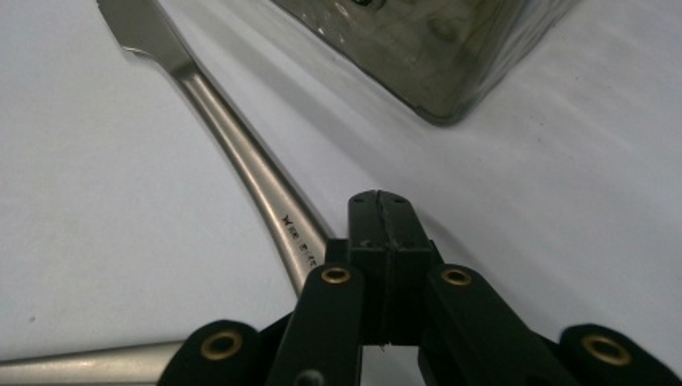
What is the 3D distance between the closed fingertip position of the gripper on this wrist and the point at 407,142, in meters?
0.03

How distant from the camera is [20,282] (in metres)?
0.11

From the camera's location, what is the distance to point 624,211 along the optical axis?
0.11 m

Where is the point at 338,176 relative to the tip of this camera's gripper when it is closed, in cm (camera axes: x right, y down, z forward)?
(-0.9, -1.2, 0.7)

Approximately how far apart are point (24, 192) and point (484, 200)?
15.8cm

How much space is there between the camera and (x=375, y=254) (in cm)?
7.2

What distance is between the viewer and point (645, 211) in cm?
11.3

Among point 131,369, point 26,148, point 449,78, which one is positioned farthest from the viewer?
point 26,148

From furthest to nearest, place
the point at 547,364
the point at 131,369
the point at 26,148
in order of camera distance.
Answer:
the point at 26,148 → the point at 131,369 → the point at 547,364

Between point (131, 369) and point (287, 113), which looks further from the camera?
point (287, 113)

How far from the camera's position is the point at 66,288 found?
4.32 inches

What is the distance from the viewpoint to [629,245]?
0.11m

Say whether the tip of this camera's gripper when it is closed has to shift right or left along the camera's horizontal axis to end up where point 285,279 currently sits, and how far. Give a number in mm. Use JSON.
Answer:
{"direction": "left", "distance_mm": 26}

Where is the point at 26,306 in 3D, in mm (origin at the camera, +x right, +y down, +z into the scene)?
(-98, 35, 108)

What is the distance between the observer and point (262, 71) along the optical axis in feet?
0.45

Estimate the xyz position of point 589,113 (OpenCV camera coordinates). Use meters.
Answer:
(0.091, -0.029, 0.126)

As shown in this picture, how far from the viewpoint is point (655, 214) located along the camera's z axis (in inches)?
4.42

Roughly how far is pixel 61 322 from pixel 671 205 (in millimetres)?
197

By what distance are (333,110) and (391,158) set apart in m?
0.03

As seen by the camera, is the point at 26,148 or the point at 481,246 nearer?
the point at 481,246

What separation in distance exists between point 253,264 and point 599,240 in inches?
4.27

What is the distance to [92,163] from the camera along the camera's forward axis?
0.409 ft

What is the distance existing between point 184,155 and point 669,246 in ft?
0.53

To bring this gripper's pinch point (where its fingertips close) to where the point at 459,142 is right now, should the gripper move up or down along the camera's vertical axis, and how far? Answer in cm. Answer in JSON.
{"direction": "up", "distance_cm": 2.4}

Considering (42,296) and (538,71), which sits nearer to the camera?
(42,296)

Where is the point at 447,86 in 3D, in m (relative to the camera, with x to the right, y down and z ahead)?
(0.034, -0.034, 0.110)

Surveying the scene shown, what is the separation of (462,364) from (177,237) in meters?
0.10
